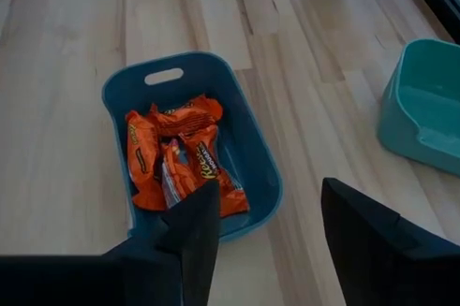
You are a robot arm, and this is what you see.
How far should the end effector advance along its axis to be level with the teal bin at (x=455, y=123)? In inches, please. about 7.7 inches
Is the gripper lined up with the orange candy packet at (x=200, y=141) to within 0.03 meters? no
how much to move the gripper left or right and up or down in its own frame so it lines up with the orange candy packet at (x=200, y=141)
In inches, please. left by 1.6 inches, then down by 1.4 inches
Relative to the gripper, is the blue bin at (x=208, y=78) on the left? yes
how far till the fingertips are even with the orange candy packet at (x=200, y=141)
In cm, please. about 14.2 centimeters
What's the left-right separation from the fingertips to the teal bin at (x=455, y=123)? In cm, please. right by 21.0 centimeters
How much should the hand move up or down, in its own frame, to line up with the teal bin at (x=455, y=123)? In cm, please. down by 3.5 centimeters
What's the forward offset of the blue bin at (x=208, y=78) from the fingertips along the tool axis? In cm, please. about 17.9 centimeters
